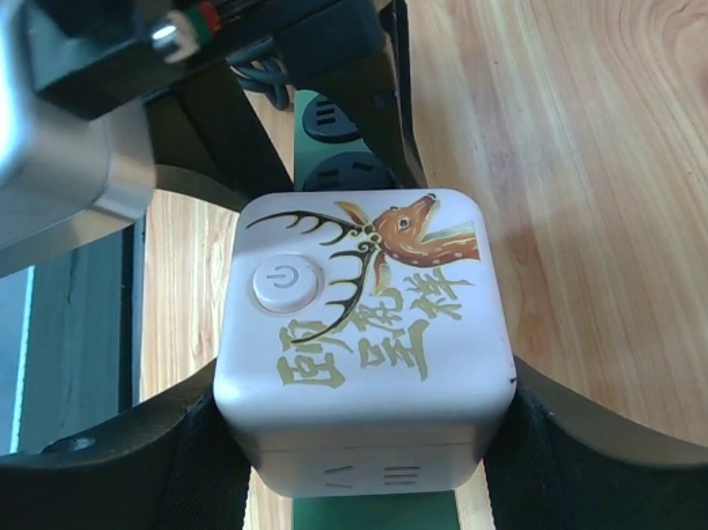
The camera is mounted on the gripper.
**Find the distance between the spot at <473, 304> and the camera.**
99 mm

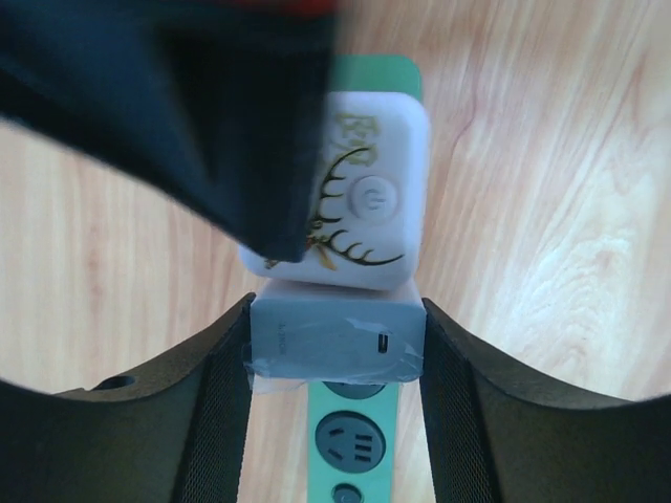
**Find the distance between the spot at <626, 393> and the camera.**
203 mm

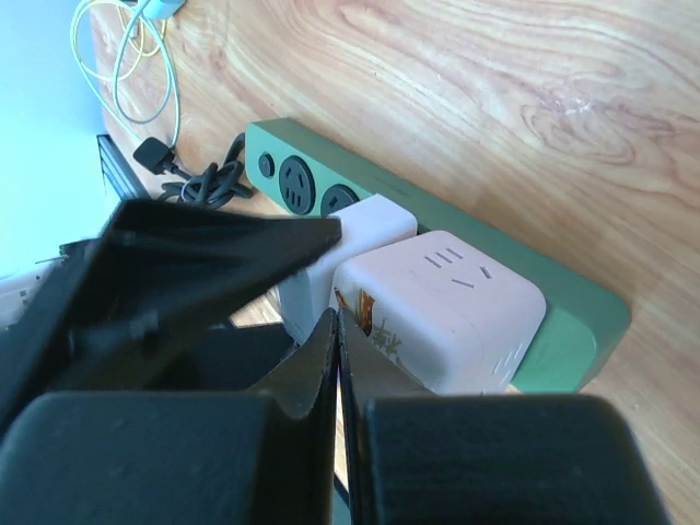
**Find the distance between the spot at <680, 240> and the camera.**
140 mm

